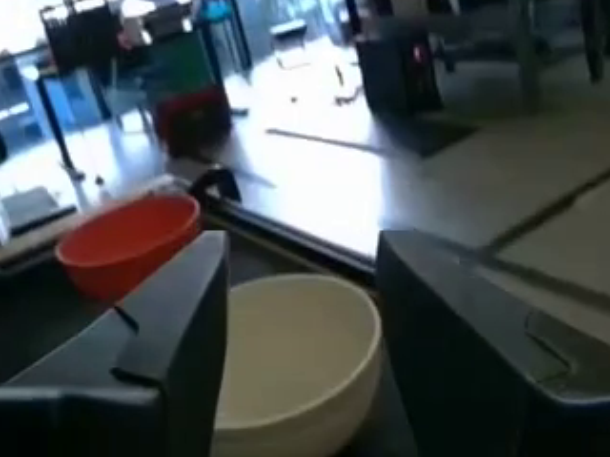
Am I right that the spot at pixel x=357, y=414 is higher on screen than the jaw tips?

No.

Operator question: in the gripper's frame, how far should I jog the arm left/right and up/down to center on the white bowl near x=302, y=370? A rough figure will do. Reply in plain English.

The in-plane displacement from the gripper axis to the white bowl near x=302, y=370 amounts to 1 inch to the right and 9 inches down.

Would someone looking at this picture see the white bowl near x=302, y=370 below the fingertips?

Yes.

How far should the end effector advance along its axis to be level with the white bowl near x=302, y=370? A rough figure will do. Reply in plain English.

The approach-axis offset between the TCP and the white bowl near x=302, y=370 is 10 inches.

